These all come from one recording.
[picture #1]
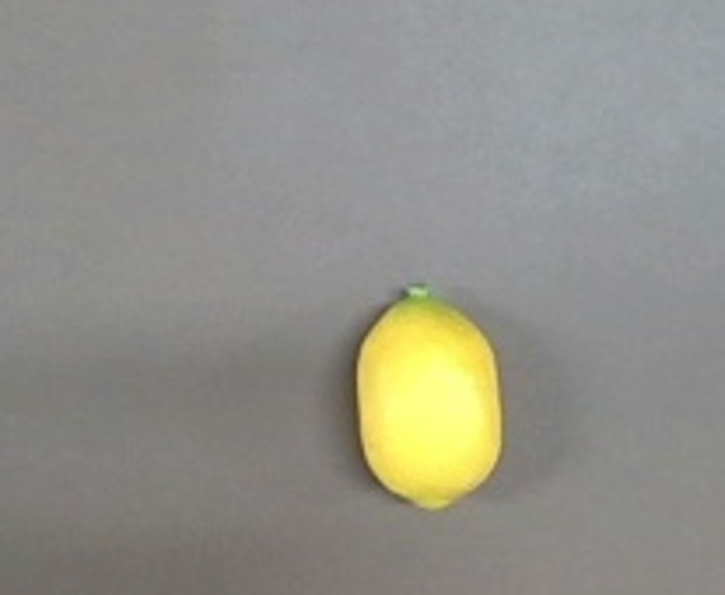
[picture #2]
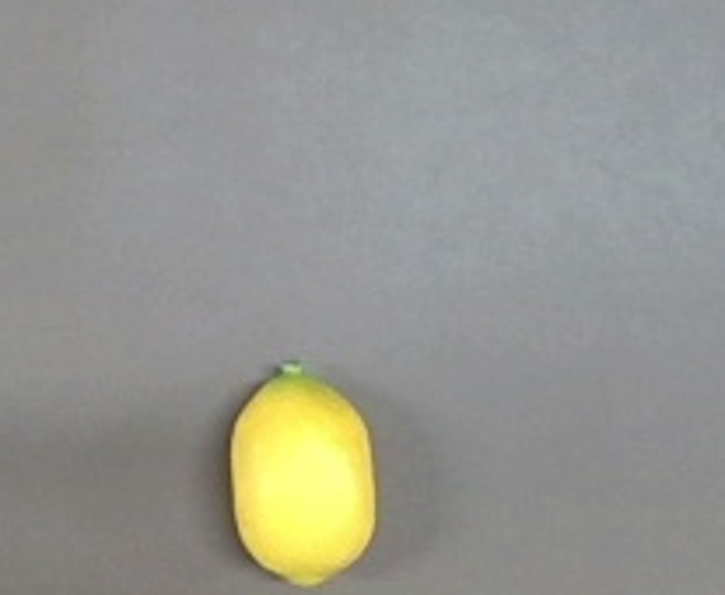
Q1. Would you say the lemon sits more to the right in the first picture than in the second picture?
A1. yes

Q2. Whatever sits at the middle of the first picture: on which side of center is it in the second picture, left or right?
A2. left

